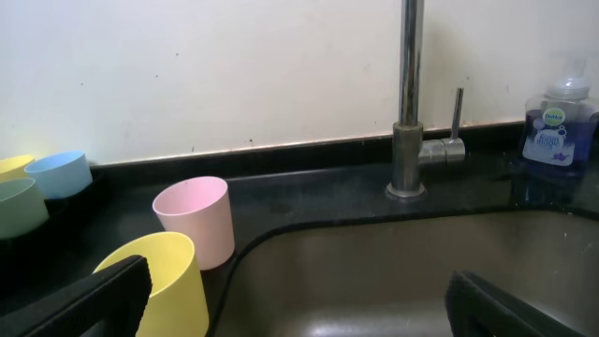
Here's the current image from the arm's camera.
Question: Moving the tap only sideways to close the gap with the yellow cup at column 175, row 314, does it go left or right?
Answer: Left.

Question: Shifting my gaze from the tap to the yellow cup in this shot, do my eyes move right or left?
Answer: Left.

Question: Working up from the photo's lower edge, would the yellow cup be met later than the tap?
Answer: No.

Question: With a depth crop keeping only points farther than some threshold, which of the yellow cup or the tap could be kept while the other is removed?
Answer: The tap.

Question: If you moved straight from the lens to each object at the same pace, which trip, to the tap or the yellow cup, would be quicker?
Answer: The yellow cup.

